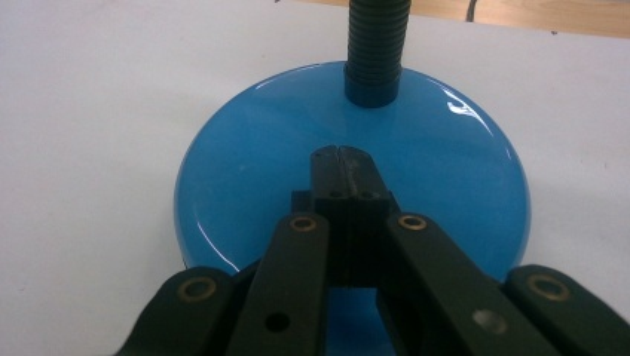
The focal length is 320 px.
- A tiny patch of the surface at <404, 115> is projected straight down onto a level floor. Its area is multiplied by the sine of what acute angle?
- ~88°
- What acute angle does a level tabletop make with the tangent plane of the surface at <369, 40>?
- ~89°
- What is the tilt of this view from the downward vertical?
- ~38°
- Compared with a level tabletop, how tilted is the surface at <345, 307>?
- ~29°
